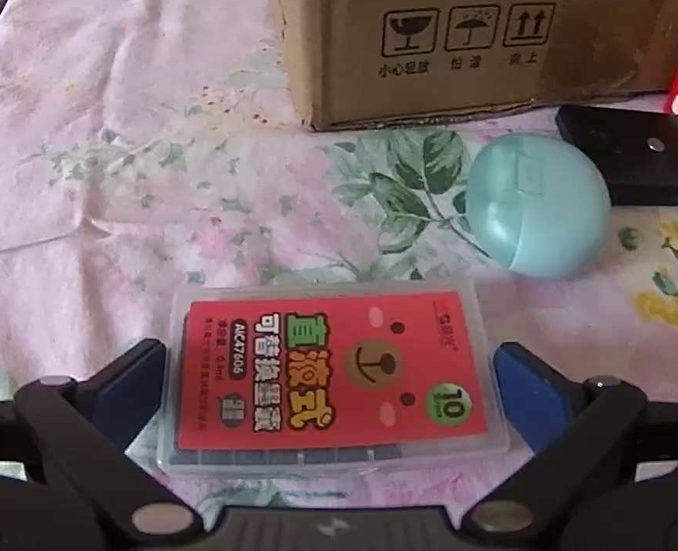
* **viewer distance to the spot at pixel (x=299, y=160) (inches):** 8.2
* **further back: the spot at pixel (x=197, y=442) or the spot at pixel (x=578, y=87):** spot at pixel (x=578, y=87)
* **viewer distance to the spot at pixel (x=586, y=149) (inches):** 8.2
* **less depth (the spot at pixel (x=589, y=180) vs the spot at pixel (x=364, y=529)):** spot at pixel (x=364, y=529)
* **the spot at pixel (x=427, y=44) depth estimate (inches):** 7.6
